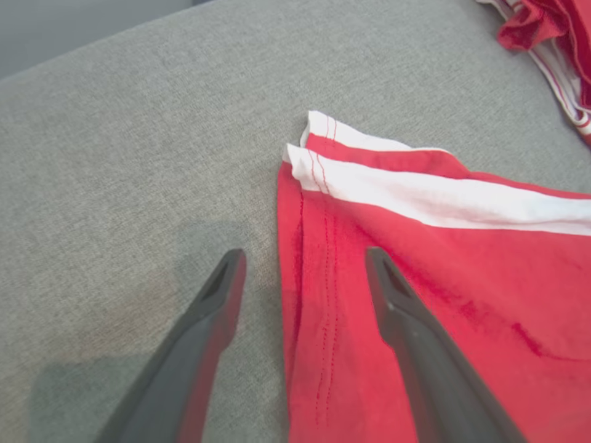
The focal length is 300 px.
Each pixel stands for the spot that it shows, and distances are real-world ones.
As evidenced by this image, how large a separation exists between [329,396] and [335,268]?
61mm

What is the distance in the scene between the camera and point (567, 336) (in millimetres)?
159

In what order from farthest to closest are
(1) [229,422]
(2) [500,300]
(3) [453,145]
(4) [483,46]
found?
(4) [483,46]
(3) [453,145]
(2) [500,300]
(1) [229,422]

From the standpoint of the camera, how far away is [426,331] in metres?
0.069

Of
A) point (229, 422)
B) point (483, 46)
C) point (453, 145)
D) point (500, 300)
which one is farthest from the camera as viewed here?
point (483, 46)

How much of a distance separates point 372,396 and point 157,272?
11.7 centimetres

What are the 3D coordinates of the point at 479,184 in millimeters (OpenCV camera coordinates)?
(107, -21, 168)

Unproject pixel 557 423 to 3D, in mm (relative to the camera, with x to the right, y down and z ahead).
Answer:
(143, 111, 145)

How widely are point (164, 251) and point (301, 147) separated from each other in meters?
0.083

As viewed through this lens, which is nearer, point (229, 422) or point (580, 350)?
point (229, 422)

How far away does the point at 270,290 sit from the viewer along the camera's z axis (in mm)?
149

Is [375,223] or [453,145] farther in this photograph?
[453,145]

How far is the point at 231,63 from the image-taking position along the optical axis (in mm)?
173

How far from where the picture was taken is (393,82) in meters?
0.196

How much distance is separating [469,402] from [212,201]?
0.131 meters

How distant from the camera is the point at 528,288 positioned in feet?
0.544

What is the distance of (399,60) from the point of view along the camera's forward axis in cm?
20.1

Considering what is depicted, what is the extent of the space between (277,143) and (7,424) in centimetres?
17.0

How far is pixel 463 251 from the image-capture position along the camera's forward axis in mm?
165

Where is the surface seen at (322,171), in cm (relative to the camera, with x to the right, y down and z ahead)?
(1.4, -2.5, 15.4)

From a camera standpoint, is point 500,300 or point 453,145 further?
point 453,145

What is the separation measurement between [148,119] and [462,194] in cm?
17.1

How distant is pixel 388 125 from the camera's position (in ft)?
0.612
